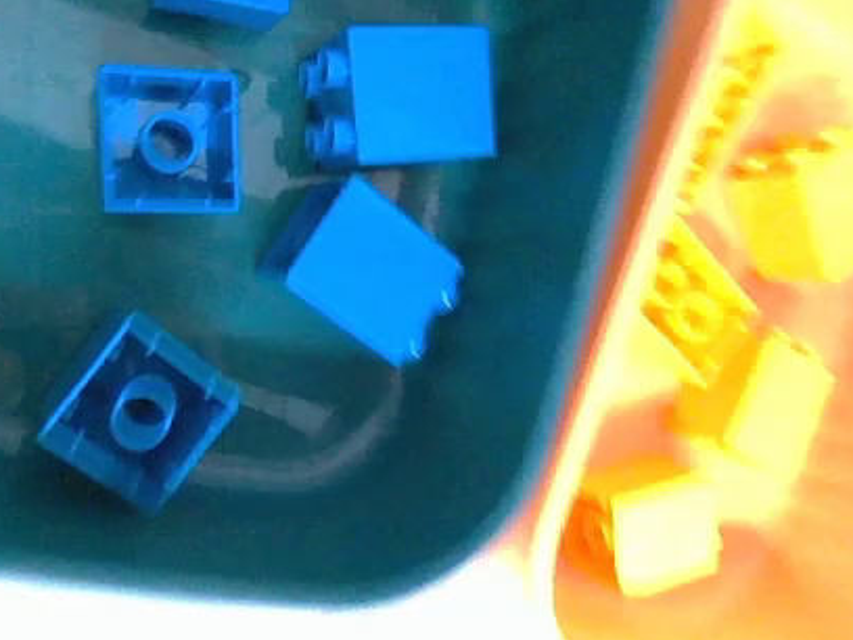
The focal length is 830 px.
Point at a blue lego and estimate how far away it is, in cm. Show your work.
Pixel: (141, 406)
Edges: (88, 474), (185, 347)
Apparent size = √((185 - 88)² + (474 - 347)²) = 160 px
Physical size ≈ 3.6 cm
Distance = focal length × physical size / apparent size = 830 × 3.6 / 160 = 18.7 cm
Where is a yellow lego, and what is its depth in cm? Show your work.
Pixel: (810, 197)
Edges: (797, 141), (831, 281)
Apparent size = √((831 - 797)² + (281 - 141)²) = 144 px
Physical size ≈ 4.6 cm
Distance = focal length × physical size / apparent size = 830 × 4.6 / 144 = 26.5 cm
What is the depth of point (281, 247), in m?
0.22
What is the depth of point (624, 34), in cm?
19.6
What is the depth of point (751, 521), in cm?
31.9
